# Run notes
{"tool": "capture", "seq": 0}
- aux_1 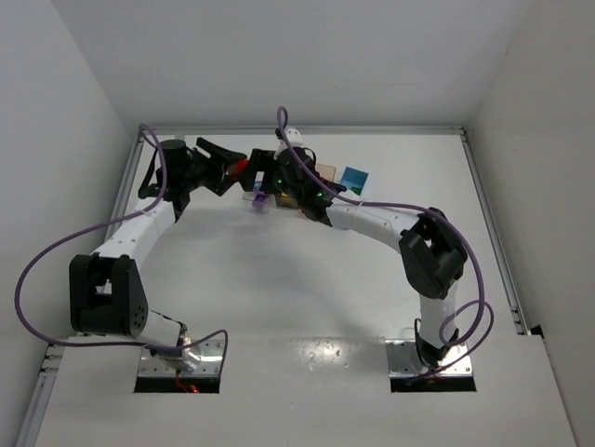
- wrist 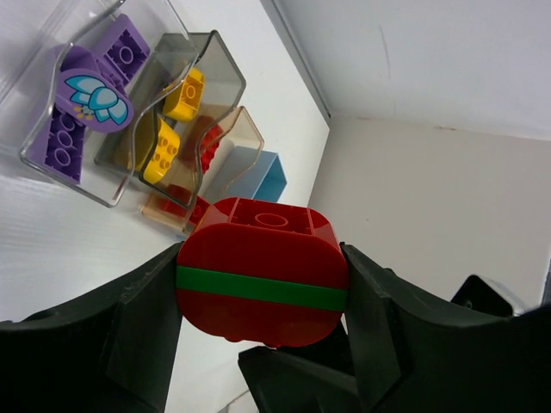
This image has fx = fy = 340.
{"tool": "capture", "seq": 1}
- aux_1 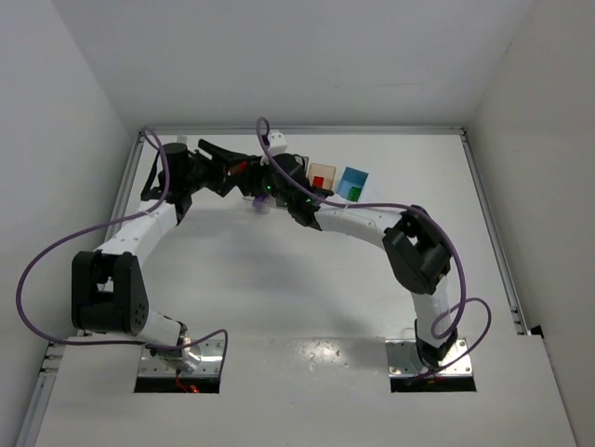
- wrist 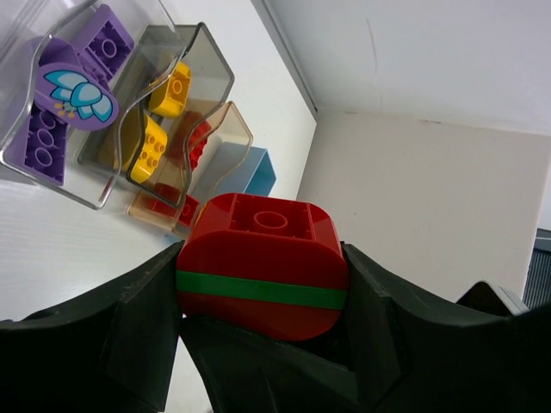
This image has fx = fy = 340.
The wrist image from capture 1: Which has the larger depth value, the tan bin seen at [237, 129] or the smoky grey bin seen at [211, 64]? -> the tan bin
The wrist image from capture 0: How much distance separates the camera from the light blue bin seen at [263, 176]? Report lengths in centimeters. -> 45.5 cm
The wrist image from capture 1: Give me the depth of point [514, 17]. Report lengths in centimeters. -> 46.8 cm
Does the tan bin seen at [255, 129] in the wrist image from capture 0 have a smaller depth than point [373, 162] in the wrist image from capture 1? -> yes
